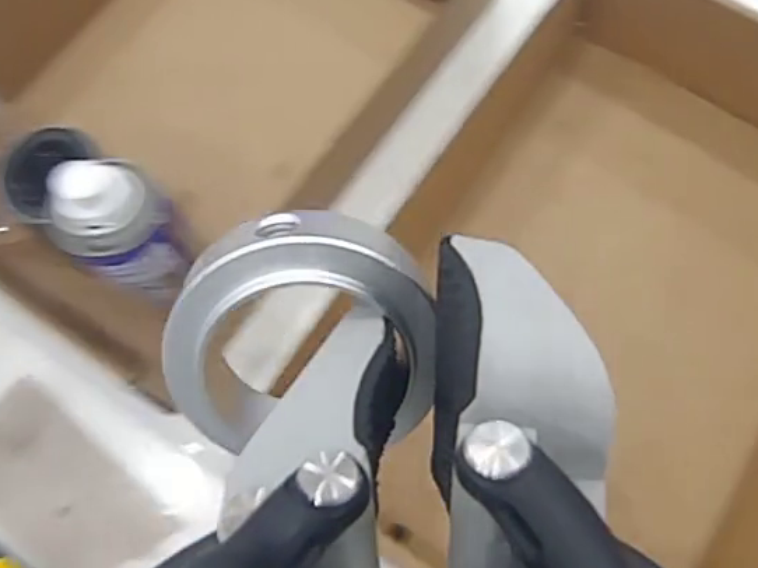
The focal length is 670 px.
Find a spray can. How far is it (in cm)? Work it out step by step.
Position in the image: (111, 223)
Opposite edges: (94, 271), (142, 174)
Size in pixels = √((142 − 94)² + (271 − 174)²) = 108 px
Actual size ≈ 4.4 cm
Distance = focal length × actual size ÷ size in pixels = 670 × 4.4 ÷ 108 = 27.3 cm
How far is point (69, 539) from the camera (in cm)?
31.5
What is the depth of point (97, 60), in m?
0.398
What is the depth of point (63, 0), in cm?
38.8
